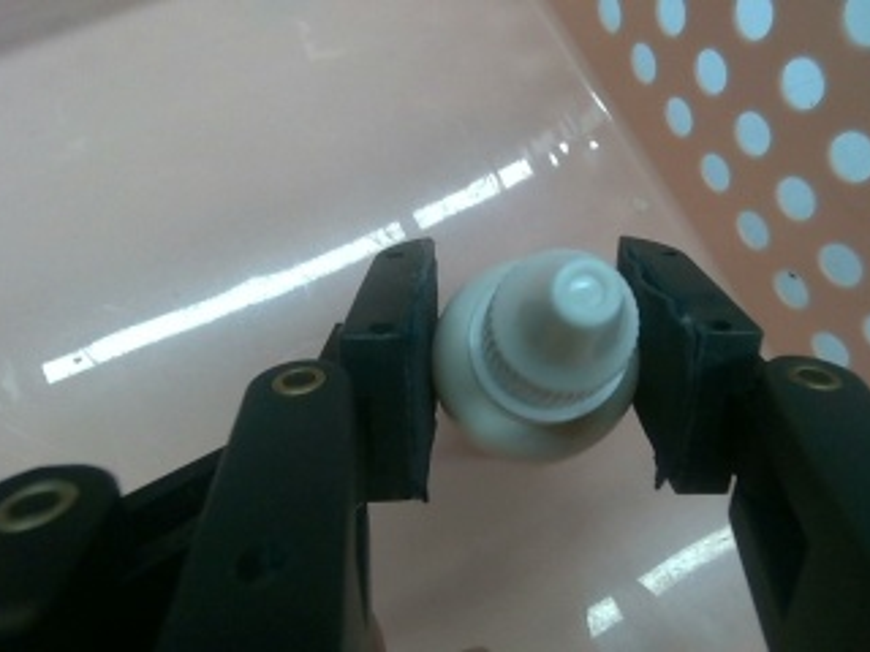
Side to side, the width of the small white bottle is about 3.1 centimeters.
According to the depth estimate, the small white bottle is 8.3 centimeters from the camera.
